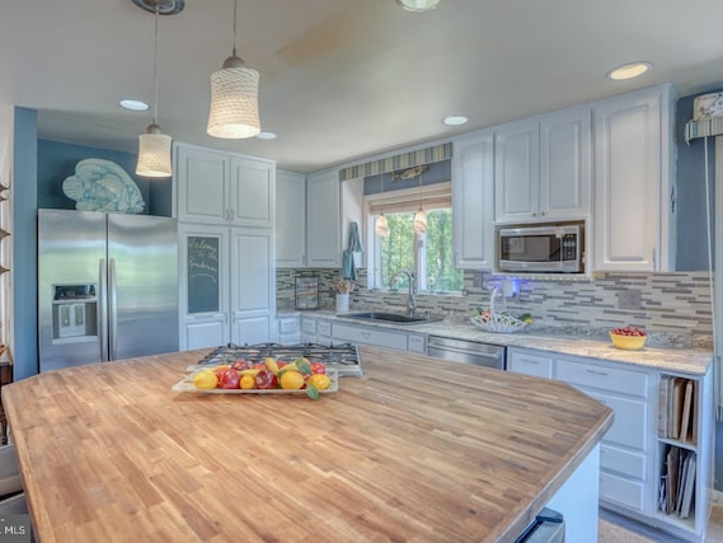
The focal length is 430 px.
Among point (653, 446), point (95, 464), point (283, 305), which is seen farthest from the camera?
point (283, 305)

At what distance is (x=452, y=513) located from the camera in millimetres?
801

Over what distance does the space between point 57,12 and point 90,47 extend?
280 mm

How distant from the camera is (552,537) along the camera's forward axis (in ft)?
3.29

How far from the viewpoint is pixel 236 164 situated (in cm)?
389

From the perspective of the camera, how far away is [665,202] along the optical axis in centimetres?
243

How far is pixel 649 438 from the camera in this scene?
2.25 meters

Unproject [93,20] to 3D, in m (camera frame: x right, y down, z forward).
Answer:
(-1.10, -1.02, 1.72)

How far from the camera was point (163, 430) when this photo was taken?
1.16 m

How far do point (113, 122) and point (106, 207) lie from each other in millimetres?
622

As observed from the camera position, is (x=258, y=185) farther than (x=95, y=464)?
Yes

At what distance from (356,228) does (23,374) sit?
293 centimetres

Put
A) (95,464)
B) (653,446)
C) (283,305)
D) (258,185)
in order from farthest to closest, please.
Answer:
(283,305) > (258,185) > (653,446) > (95,464)

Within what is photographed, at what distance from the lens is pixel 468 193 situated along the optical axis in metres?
3.34

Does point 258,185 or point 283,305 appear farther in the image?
point 283,305

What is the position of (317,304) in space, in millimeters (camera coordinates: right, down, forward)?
(-522, 385, 4975)

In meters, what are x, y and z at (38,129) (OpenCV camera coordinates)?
(-2.40, -1.06, 3.11)

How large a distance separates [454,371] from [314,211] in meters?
3.19

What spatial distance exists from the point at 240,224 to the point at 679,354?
3357 millimetres

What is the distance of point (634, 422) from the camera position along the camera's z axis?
228 centimetres

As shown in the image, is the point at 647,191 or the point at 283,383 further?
the point at 647,191

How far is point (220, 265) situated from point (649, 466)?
3320 mm

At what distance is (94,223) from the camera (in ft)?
9.60
